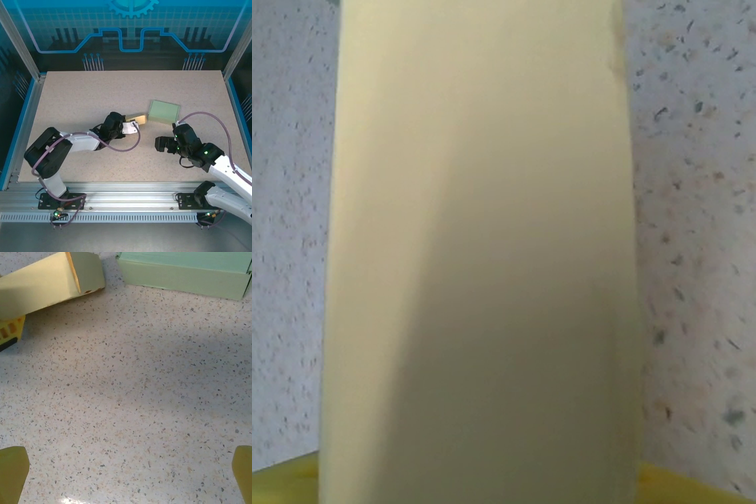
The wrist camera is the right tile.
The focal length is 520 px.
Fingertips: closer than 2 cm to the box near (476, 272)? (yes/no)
No.

